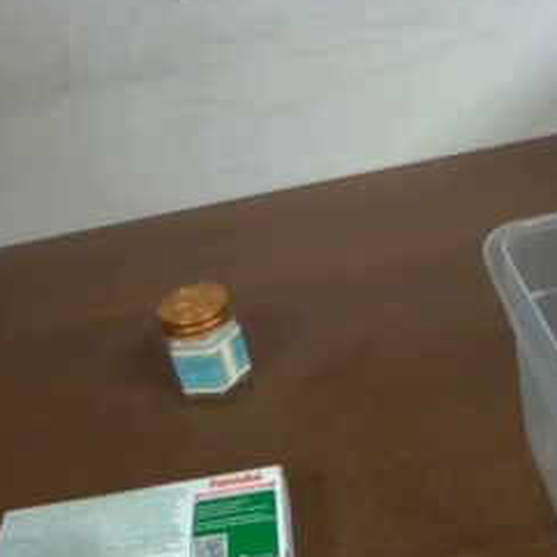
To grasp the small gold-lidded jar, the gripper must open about 0.037 meters.
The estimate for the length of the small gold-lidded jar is 0.059 meters.
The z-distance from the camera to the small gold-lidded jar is 0.387 meters.
